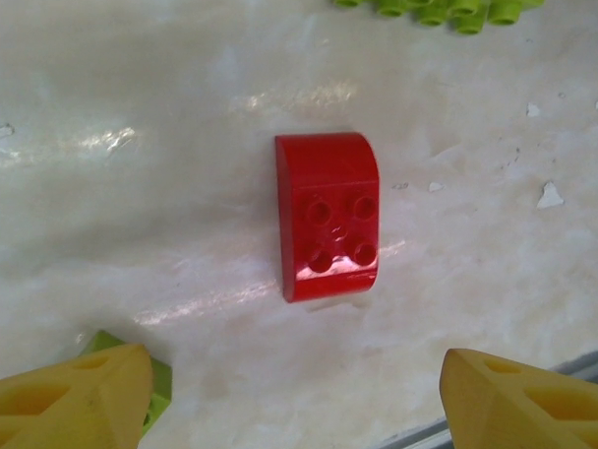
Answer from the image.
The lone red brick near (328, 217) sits thirteen centimetres from the camera.
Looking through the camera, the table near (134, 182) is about thirteen centimetres away.
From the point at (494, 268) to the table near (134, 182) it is sixteen centimetres.
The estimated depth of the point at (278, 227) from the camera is fifteen centimetres.
